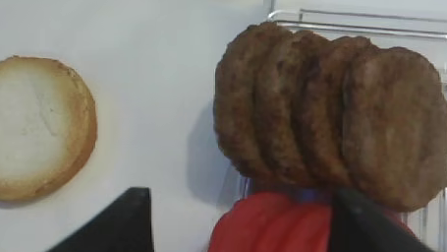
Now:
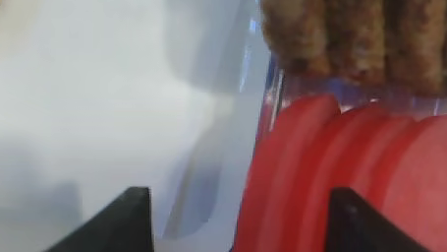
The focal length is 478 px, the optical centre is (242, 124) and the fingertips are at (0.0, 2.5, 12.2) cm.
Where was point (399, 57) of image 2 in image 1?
[310, 160]
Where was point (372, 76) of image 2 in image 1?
[296, 173]
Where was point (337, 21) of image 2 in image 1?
[261, 137]
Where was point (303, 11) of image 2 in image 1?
[234, 129]
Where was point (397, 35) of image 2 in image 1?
[303, 145]
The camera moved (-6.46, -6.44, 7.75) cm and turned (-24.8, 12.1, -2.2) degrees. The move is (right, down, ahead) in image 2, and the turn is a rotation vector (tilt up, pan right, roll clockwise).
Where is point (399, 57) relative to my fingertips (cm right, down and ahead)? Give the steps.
Same point in image 1: (310, 160)
Lens distortion: small
Corrected for the turn = (310, 160) rotated by (24.8, -12.1, 2.2) degrees = (211, -54)
Parallax in x = 211 - 399 = -188 px
Pixels from centre = 211 - 242 = -31 px
Depth = (focal length * move right - pixels from centre * move ahead) / parallax = (478 * (-6.46) - (-31) * 7.75) / (-188) = (-3087.88 - (-240.25)) / (-188) = -2847.63 / (-188) = 15.1 cm
Right of the camera = (x - centre x) * depth / focal length = (399 - 242) * 15.1 / 478 = 5.0 cm
Down from the camera = (y - centre y) * depth / focal length = (57 - 124) * 15.1 / 478 = -2.1 cm
From the fingertips = (right, down, depth) - fingertips = (5.0, -2.1, 15.1) - (0.0, 2.5, 12.2) = (5.0, -4.6, 2.9) cm
Between the fingers? no
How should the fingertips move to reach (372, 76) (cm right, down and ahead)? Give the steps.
Same point in image 1: (296, 173)
Lens distortion: small
Corrected for the turn = (296, 173) rotated by (24.8, -12.1, 2.2) degrees = (195, -41)
Parallax in x = 195 - 372 = -177 px
Pixels from centre = 195 - 242 = -47 px
Depth = (focal length * move right - pixels from centre * move ahead) / parallax = (478 * (-6.46) - (-47) * 7.75) / (-177) = (-3087.88 - (-364.25)) / (-177) = -2723.63 / (-177) = 15.4 cm
Right of the camera = (x - centre x) * depth / focal length = (372 - 242) * 15.4 / 478 = 4.2 cm
Down from the camera = (y - centre y) * depth / focal length = (76 - 124) * 15.4 / 478 = -1.5 cm
From the fingertips = (right, down, depth) - fingertips = (4.2, -1.5, 15.4) - (0.0, 2.5, 12.2) = (4.2, -4.0, 3.2) cm
Between the fingers? no
